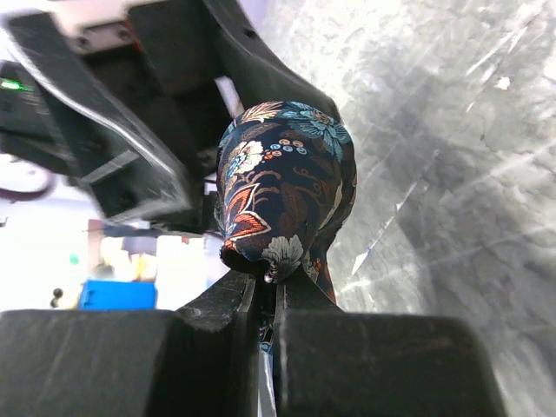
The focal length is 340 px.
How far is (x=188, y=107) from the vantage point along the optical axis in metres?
0.193

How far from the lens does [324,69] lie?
1.074 ft

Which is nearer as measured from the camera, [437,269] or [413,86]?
[437,269]

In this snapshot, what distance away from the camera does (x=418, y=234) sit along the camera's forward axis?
188 mm

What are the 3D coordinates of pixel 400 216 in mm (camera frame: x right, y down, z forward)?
(69, 6, 203)

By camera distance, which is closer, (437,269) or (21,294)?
(437,269)

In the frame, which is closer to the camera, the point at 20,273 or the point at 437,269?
the point at 437,269

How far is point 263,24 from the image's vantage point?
22.85 inches

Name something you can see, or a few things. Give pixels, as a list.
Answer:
- rolled tie (287, 186)

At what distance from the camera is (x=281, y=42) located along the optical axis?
1.551ft

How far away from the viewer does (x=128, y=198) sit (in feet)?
0.547

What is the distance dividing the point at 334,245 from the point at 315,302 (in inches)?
7.89

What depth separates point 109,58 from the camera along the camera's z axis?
0.561ft

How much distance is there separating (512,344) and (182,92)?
0.638 feet

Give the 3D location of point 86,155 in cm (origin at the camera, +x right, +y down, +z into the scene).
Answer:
(-9.4, -2.4, 16.0)

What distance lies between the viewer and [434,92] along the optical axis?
185 mm

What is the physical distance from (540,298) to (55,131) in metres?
0.214

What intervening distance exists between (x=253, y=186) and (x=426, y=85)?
0.138 metres
